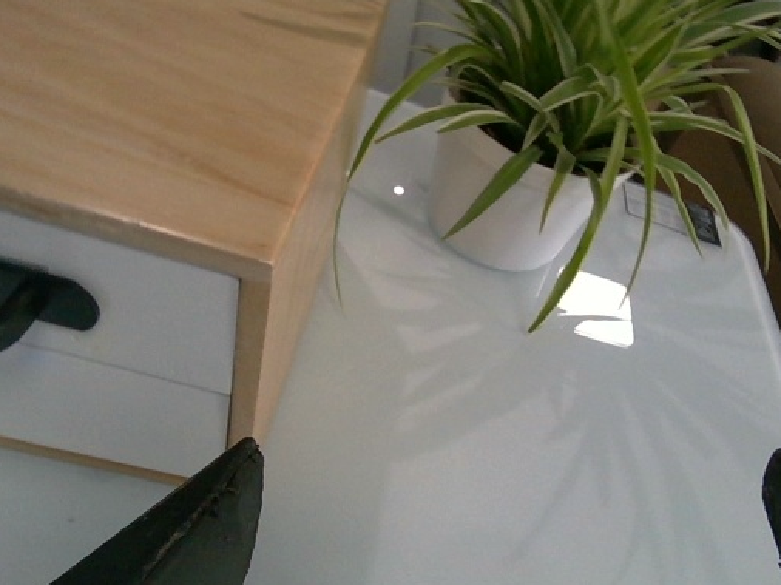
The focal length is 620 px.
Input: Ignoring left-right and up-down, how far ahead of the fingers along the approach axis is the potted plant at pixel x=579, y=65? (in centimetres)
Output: The potted plant at pixel x=579, y=65: 39.5 cm.
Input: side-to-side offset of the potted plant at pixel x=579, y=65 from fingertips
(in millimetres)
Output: Probably 72 mm right.
